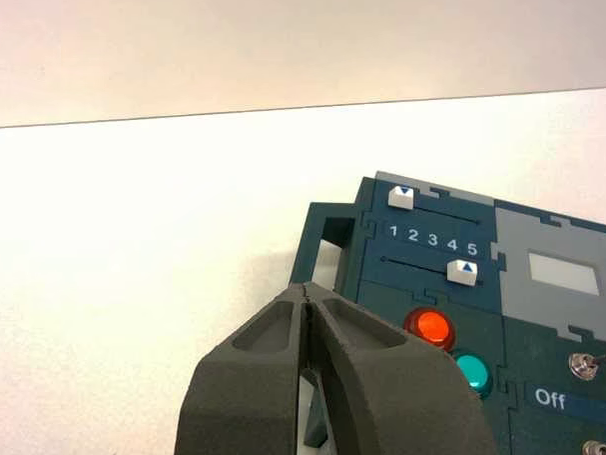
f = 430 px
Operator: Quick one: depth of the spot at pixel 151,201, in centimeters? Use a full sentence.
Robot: The distance between the lens and the spot at pixel 151,201 is 38.5 cm.
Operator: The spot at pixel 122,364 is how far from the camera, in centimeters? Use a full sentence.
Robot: The camera sees the spot at pixel 122,364 at a depth of 30.6 cm.
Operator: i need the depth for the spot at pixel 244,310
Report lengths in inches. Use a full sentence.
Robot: Relative to the camera, the spot at pixel 244,310 sits at a depth of 13.3 in.
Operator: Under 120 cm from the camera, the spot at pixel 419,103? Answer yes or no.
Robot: yes
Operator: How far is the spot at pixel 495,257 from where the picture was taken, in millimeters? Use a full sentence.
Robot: The distance between the lens and the spot at pixel 495,257 is 313 mm.
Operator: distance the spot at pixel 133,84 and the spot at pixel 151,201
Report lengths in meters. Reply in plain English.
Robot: Straight-line distance, the spot at pixel 133,84 to the spot at pixel 151,201: 0.122 m.
